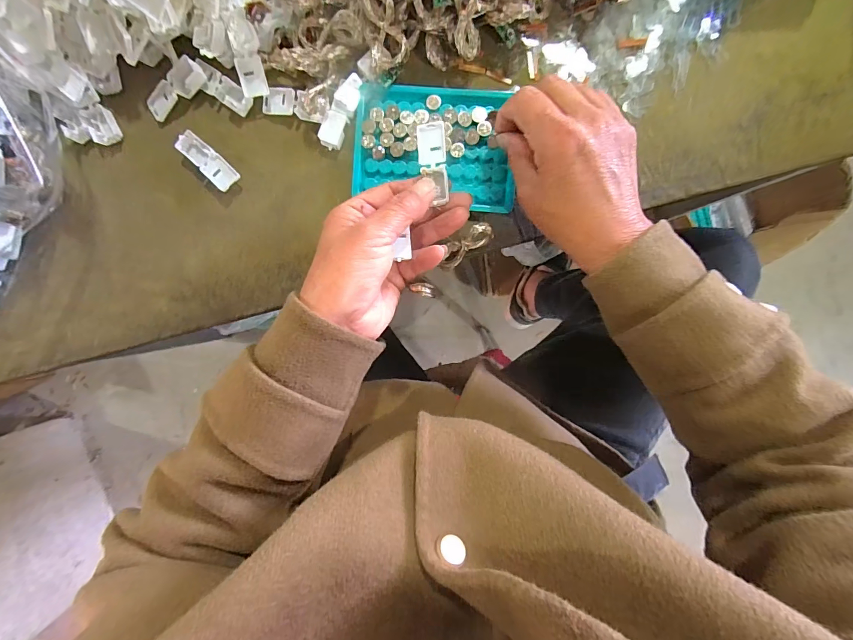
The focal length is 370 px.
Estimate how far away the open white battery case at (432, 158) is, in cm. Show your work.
Endpoints: (430, 122), (435, 206)
True span ≈ 5.9 cm
Span in pixels = √((435 − 430)² + (206 − 122)²) = 84 px
Distance from the camera = focal length × true span / span in pixels = 370 × 5.9 / 84 = 26.0 cm
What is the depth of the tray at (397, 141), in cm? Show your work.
Endpoints: (351, 179), (513, 179)
True span ≈ 12.9 cm
Span in pixels = 513 − 351 = 162 px
Distance from the camera = focal length × true span / span in pixels = 370 × 12.9 / 162 = 29.5 cm
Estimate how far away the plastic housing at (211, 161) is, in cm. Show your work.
Endpoints: (179, 134), (232, 186)
True span ≈ 5.9 cm
Span in pixels = √((232 − 179)² + (186 − 134)²) = 74 px
Distance from the camera = focal length × true span / span in pixels = 370 × 5.9 / 74 = 29.5 cm
